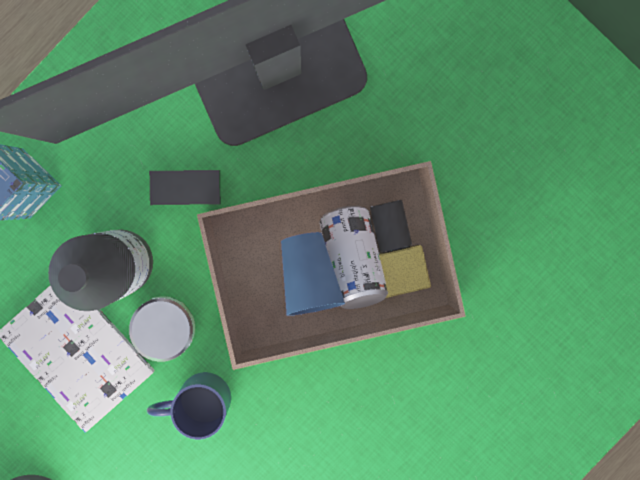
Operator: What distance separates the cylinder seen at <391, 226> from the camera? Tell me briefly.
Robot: About 144 centimeters from the camera.
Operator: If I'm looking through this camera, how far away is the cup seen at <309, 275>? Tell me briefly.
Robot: Maybe 134 centimeters.
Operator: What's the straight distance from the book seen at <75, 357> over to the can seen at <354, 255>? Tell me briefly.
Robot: approx 41 centimeters
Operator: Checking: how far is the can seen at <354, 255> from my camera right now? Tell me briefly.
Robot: 139 centimeters, roughly.
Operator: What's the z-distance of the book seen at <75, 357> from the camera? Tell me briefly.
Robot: 147 centimeters from the camera.
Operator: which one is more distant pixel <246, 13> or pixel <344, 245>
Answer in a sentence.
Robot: The farther one is pixel <344, 245>.
